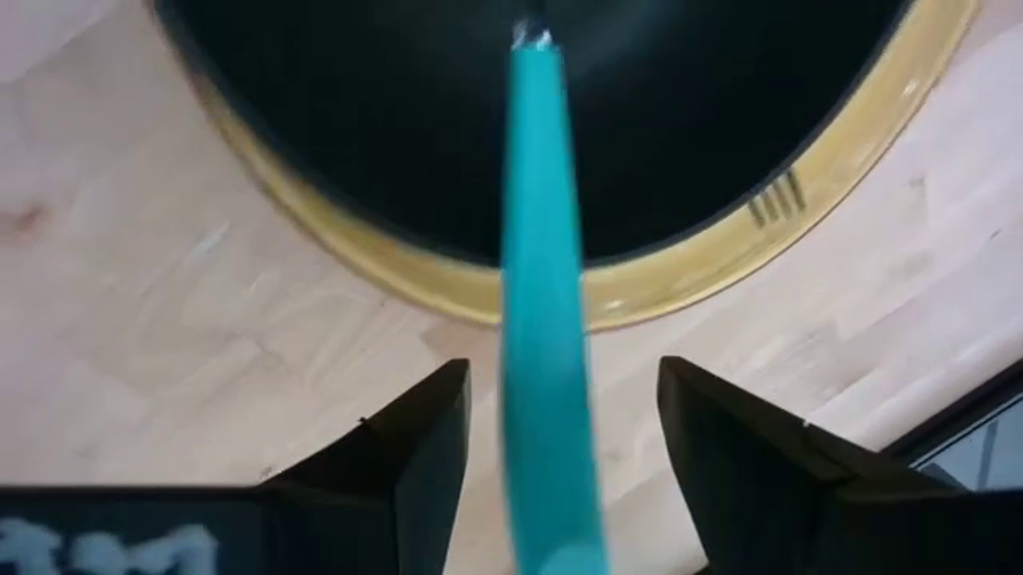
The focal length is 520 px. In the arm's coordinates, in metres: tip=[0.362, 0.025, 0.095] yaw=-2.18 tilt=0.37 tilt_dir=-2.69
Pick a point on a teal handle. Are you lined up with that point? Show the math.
Teal handle: at (550, 417)
Going straight down, the gripper lands at: (562, 378)
Error right in the image: about -0.008 m
Error up in the image: about 0.001 m
Image right, in the arm's axes = (cos(yaw), sin(yaw)) = (cos(-2.18), sin(-2.18)) = (-0.572, -0.820)
Image up, in the arm's axes = (-sin(yaw), cos(yaw)) = (0.820, -0.572)
Move = error right * image right + error up * image up = -0.008 * (-0.572, -0.820) + 0.001 * (0.820, -0.572) = (0.005, 0.006) m
Target = tip + move = (0.362, 0.025) + (0.005, 0.006) = (0.367, 0.031) m
Length of the move = sqrt(0.005^2 + 0.006^2) = 0.008 m
Lined up (within 0.02 m)? 0.008 < 0.02, so yes
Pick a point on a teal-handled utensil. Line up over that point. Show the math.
Teal-handled utensil: at (544, 240)
Going straight down, the gripper lands at: (562, 378)
Error right in the image: about 0.000 m
Error up in the image: about 0.027 m
Image right, in the arm's axes = (cos(yaw), sin(yaw)) = (cos(-2.18), sin(-2.18)) = (-0.572, -0.820)
Image up, in the arm's axes = (-sin(yaw), cos(yaw)) = (0.820, -0.572)
Move = error right * image right + error up * image up = 0.000 * (-0.572, -0.820) + 0.027 * (0.820, -0.572) = (0.022, -0.015) m
Target = tip + move = (0.362, 0.025) + (0.022, -0.015) = (0.384, 0.010) m
Length of the move = sqrt(0.022^2 + (-0.015)^2) = 0.027 m
Lined up to begin with (within 0.02 m)? 0.027 >= 0.02, so no
